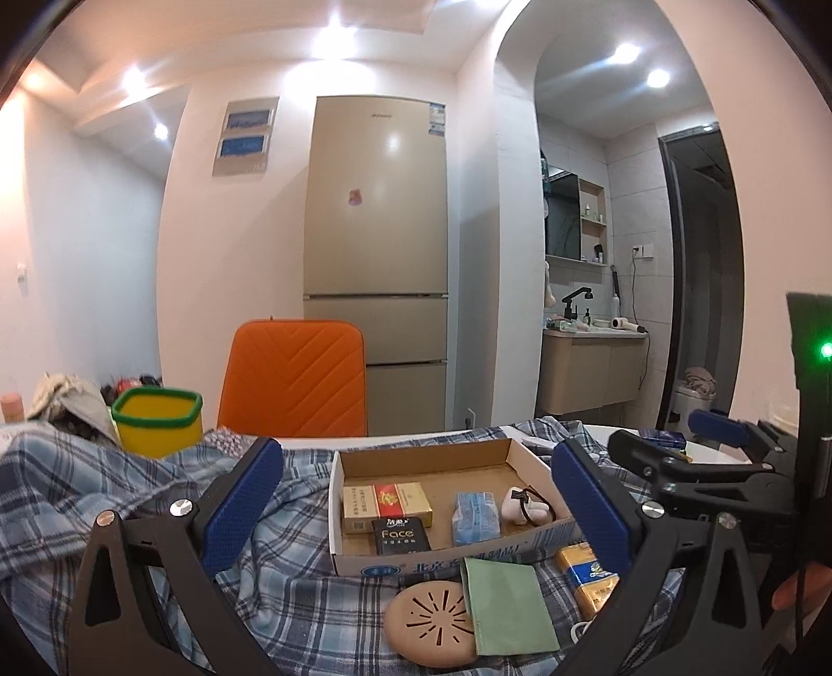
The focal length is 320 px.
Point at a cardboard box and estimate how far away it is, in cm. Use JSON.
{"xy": [495, 466], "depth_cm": 41.6}
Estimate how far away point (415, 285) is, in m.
1.125
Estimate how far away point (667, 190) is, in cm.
136.1
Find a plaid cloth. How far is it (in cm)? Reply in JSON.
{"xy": [270, 595], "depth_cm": 17.2}
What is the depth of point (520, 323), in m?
1.332
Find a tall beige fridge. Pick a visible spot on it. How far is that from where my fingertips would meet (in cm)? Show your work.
Where the fingertips would meet: at (414, 430), depth ≈ 13.1 cm
Tall beige fridge: at (377, 195), depth ≈ 104.0 cm
Forward = object depth - fingertip depth = 104.0 - 13.1 = 90.9 cm
Right of the fingertips ≈ -13.3 cm
Down from the fingertips ≈ -57.2 cm
Straight-line distance = √(forward² + right² + down²) = √(90.9² + (-13.3)² + (-57.2)²) = 108.2 cm
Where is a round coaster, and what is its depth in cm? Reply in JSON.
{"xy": [437, 606], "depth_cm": 17.7}
